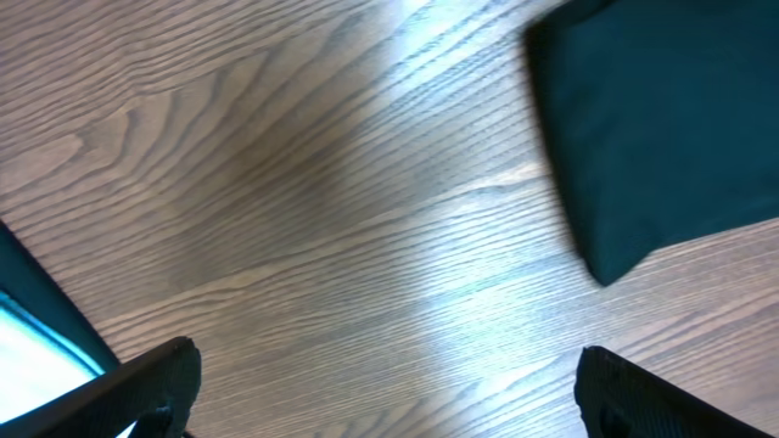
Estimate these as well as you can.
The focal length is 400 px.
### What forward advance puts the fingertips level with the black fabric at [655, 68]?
I'd say 18.0 centimeters.

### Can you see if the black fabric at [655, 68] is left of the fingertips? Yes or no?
no

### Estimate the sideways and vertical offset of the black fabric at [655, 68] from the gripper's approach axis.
Shift 15.8 centimeters to the right and 5.0 centimeters up.

